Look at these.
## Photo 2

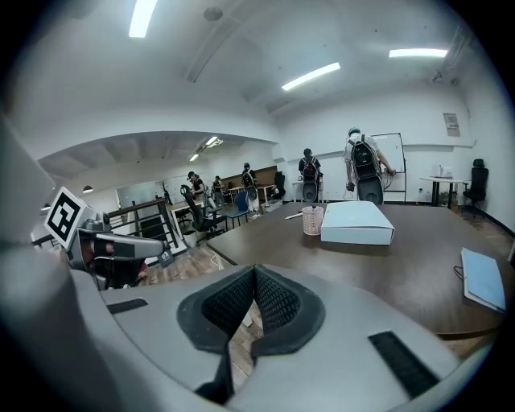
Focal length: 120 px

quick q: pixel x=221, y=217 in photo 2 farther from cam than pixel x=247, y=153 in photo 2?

no

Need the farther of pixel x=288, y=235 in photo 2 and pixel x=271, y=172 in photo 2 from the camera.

pixel x=271, y=172 in photo 2

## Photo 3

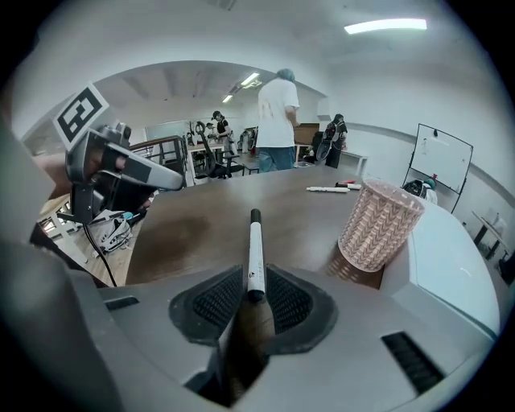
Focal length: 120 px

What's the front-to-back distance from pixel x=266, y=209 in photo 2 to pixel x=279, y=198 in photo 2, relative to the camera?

about 0.74 metres

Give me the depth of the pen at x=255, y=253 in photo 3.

about 0.14 metres

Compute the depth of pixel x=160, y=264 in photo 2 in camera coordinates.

about 1.47 metres

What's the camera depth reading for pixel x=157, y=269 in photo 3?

about 0.12 metres

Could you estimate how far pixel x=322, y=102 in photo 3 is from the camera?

about 2.52 metres

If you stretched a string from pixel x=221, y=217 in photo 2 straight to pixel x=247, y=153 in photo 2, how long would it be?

about 3.51 metres

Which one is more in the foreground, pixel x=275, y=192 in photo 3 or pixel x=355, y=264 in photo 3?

pixel x=355, y=264 in photo 3

